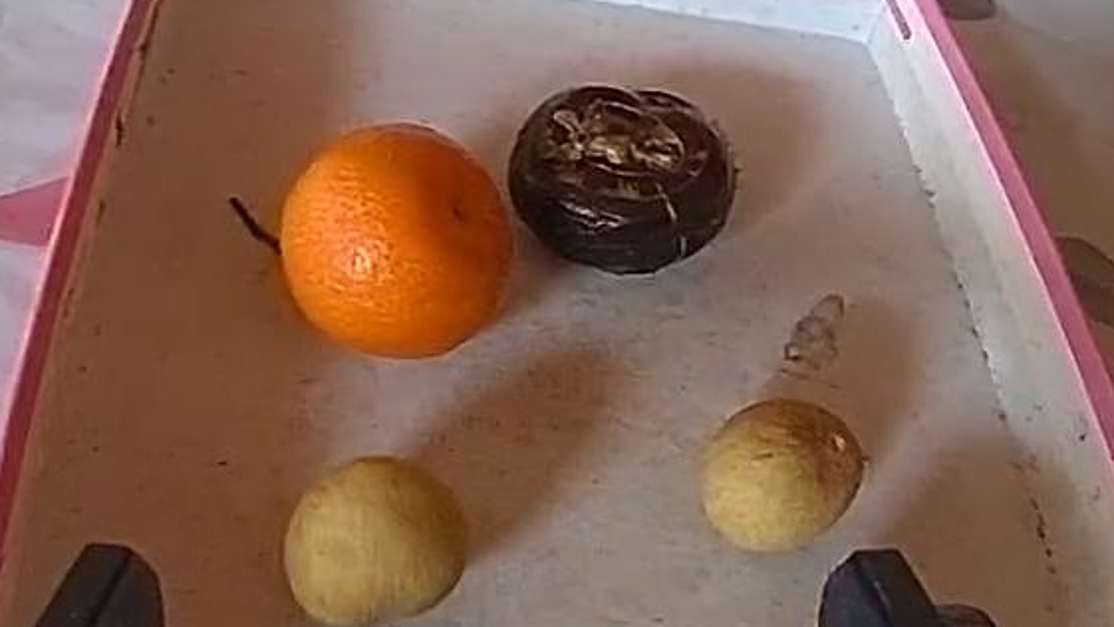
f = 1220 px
(1) When the pale fruit at 380,538 is dragged toward the photo's centre, which side of it trails, left or right?
Solution: left
(2) If a curtain were drawn across the photo starting from the right edge, would the pale fruit at 380,538 be hidden before the centre is?
Solution: no
(3) Working up from the photo's lower edge, would the orange at 392,233 be met sooner than the pale fruit at 380,538?
Solution: no
